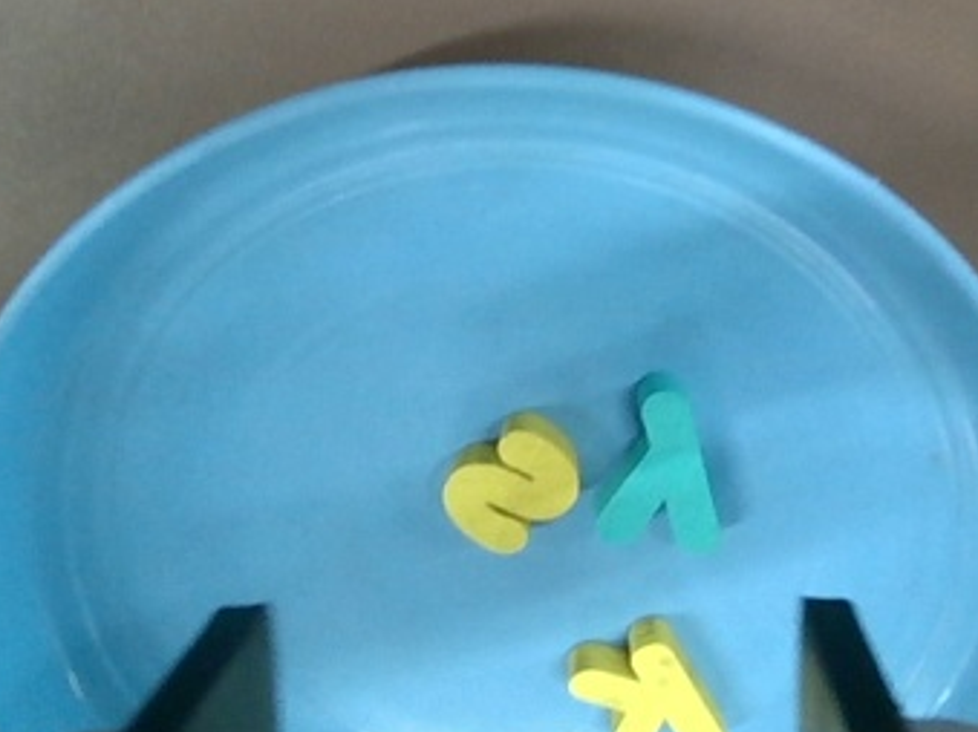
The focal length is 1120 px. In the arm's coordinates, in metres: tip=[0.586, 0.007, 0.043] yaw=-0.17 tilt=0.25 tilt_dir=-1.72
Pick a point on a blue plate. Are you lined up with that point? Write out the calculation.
Blue plate: pixel (226, 396)
Where the gripper would land: (549, 491)
Offset right in the picture: about -0.057 m
Offset up in the picture: about 0.019 m
Picture right, in the arm's axes = (cos(yaw), sin(yaw)) = (cos(-0.17), sin(-0.17)) = (0.986, -0.169)
Picture up, in the arm's axes = (-sin(yaw), cos(yaw)) = (0.169, 0.986)
Move = offset right * picture right + offset up * picture up = -0.057 * (0.986, -0.169) + 0.019 * (0.169, 0.986) = (-0.053, 0.028) m
Goal = tip + move = (0.586, 0.007) + (-0.053, 0.028) = (0.533, 0.035) m
Distance to move = sqrt((-0.053)^2 + 0.028^2) = 0.060 m
Lined up (within 0.02 m)? 0.060 >= 0.02, so no
